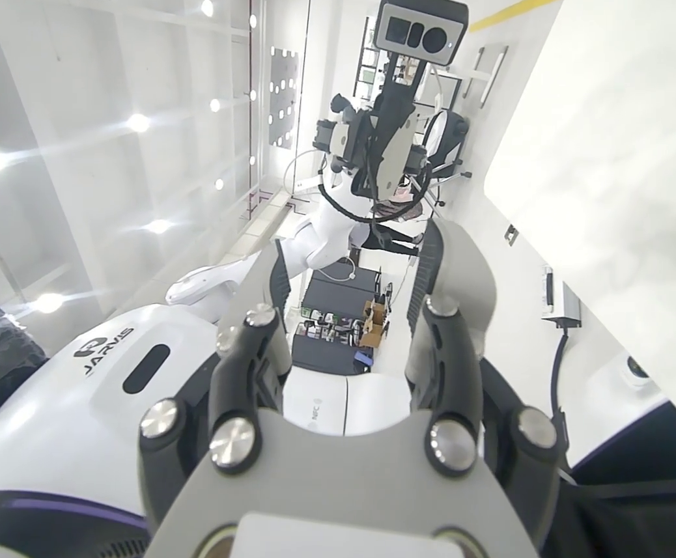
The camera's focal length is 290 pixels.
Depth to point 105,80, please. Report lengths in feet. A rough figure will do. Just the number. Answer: 13
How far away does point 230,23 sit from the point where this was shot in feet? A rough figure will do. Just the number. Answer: 18
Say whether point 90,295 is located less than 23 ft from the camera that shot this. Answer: yes
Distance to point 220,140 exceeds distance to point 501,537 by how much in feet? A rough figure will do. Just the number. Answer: 20
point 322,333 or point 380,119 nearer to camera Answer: point 380,119
